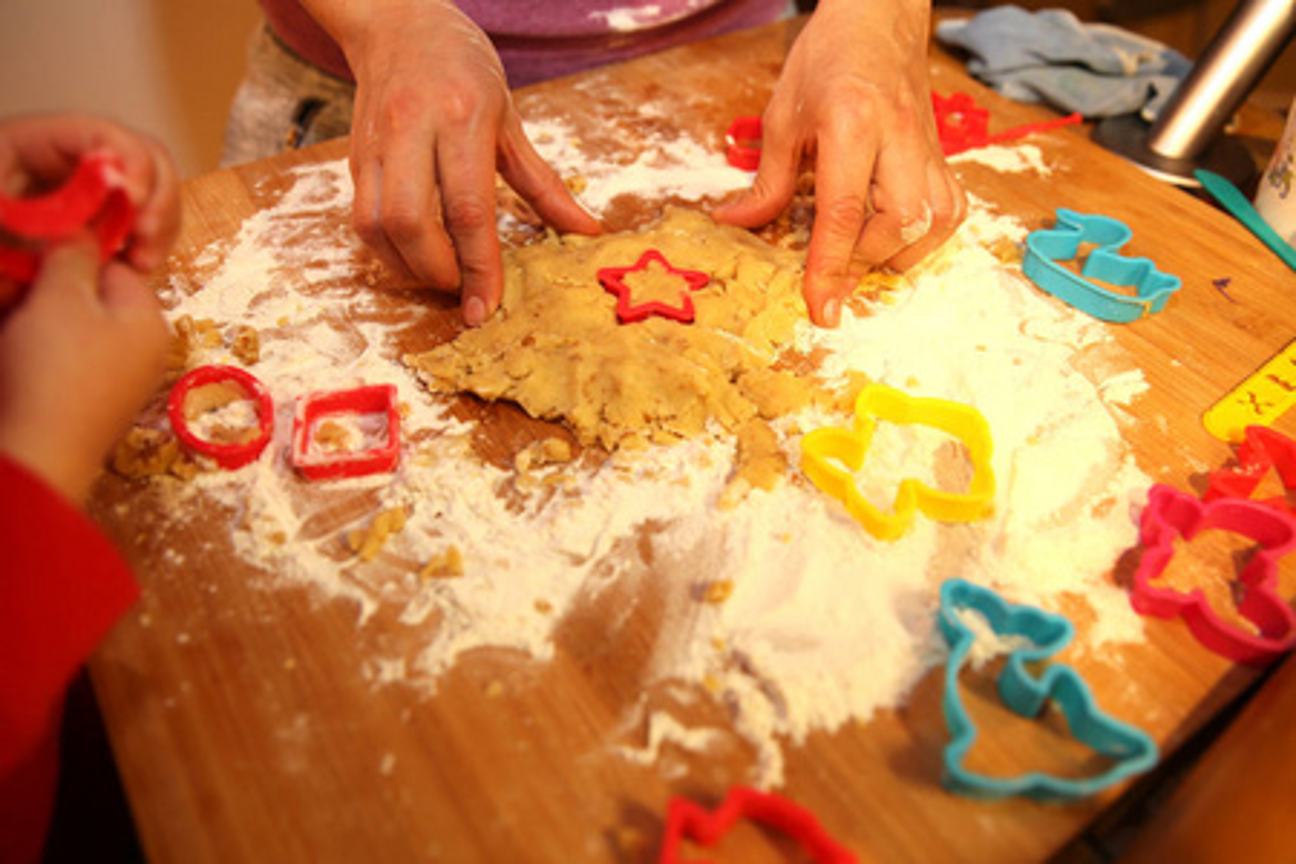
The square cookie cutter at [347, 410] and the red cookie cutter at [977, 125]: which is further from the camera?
red cookie cutter
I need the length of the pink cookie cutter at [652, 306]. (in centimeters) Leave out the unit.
5.1
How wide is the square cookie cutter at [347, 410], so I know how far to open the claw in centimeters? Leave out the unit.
5.0
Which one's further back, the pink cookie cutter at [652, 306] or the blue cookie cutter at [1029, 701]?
pink cookie cutter
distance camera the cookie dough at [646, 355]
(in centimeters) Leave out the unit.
54.9
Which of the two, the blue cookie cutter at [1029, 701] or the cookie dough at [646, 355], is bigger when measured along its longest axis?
cookie dough
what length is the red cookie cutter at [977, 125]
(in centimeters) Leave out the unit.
9.0
